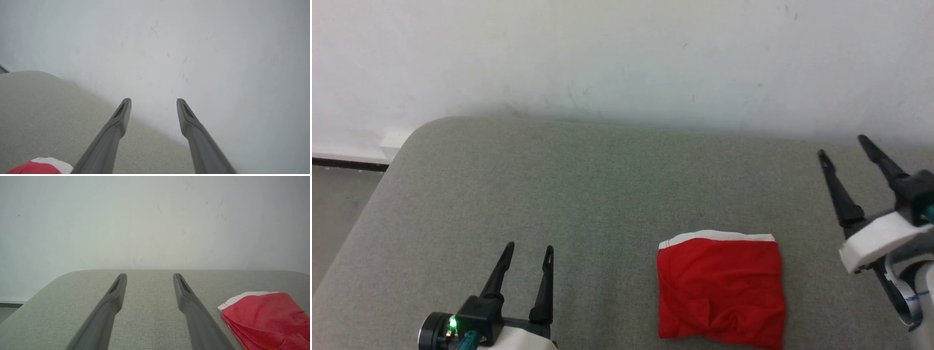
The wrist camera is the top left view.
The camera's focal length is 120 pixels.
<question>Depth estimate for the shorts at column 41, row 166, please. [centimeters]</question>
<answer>18.9cm from the camera.</answer>
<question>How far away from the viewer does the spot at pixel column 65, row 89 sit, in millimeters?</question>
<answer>Close to 465mm.</answer>
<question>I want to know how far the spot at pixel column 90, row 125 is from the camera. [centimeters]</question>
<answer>34.6cm, roughly.</answer>
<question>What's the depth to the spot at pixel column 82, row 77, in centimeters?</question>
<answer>The camera is 64.7cm from the spot at pixel column 82, row 77.</answer>
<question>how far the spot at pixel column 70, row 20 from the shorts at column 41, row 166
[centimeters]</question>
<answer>~61.1cm</answer>
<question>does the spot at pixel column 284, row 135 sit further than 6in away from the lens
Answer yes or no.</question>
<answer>Yes</answer>
